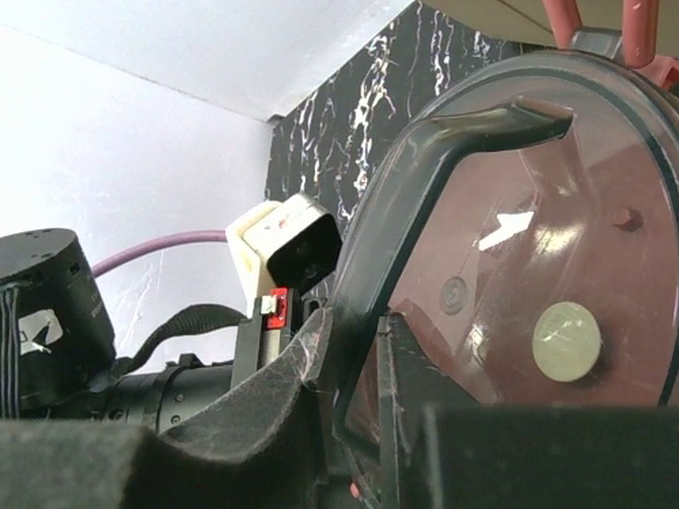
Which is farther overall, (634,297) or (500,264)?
(500,264)

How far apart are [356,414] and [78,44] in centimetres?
79.1

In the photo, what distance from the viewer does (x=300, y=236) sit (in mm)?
284

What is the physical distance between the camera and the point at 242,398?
0.092m

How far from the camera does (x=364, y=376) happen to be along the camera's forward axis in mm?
142

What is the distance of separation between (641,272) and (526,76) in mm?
62

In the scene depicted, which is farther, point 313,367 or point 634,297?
point 634,297

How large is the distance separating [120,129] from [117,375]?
0.630 m

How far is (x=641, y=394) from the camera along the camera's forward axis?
131mm

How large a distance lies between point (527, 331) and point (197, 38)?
27.36 inches

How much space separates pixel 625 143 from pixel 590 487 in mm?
127

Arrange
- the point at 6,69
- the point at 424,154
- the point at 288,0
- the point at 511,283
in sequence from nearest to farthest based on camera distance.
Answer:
the point at 424,154 → the point at 511,283 → the point at 288,0 → the point at 6,69

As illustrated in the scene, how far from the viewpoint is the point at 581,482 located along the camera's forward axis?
1.19 inches

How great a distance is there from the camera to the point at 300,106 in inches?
31.70

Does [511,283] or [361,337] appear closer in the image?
[361,337]

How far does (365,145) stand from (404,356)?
0.530 meters

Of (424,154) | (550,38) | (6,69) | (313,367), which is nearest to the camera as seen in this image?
(313,367)

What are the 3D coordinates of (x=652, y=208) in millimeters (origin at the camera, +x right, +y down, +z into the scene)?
(73, -11, 132)

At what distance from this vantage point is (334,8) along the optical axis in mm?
664

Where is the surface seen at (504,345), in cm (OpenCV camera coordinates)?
(4.6, 2.6, 16.2)

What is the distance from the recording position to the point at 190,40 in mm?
750

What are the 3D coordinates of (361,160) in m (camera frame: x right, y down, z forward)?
(0.025, -0.098, 0.622)

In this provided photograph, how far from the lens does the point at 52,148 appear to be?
76.2cm
